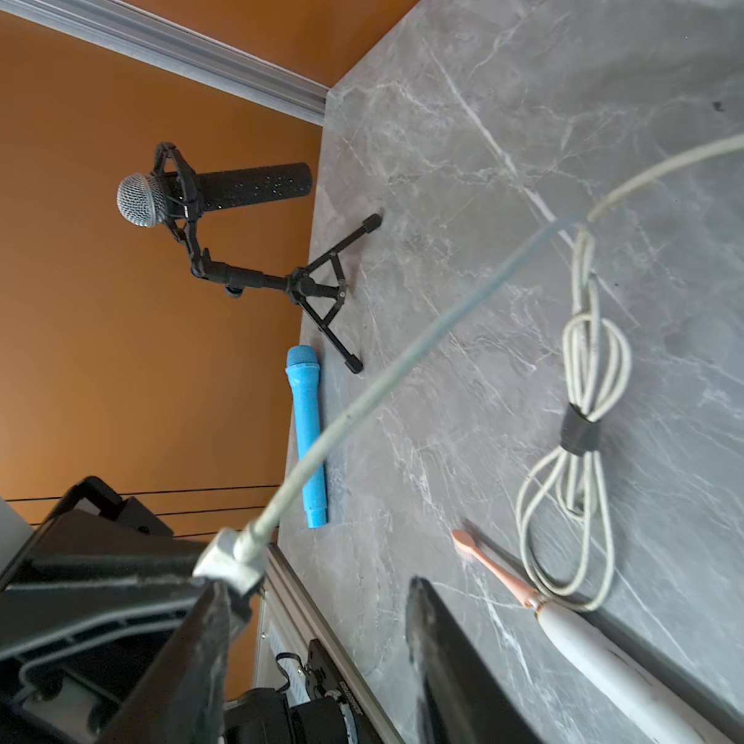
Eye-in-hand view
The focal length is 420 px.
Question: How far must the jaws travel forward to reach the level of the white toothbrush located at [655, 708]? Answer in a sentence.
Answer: Measured along the approach axis, the fingertips are short of the white toothbrush located at [655, 708] by 5.4 cm.

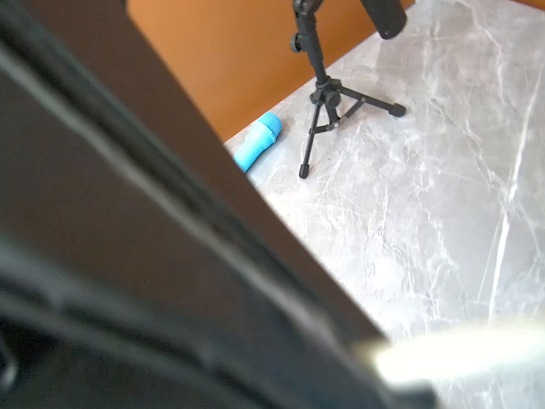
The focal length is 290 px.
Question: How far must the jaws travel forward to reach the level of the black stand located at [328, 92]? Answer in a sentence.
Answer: Measured along the approach axis, the fingertips are short of the black stand located at [328, 92] by 40.1 cm.

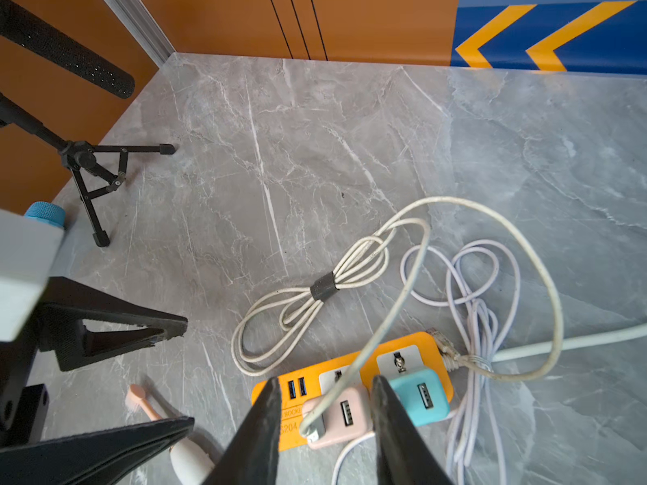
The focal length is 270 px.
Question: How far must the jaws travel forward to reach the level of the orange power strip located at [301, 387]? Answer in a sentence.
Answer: Measured along the approach axis, the fingertips are short of the orange power strip located at [301, 387] by 8.8 cm.

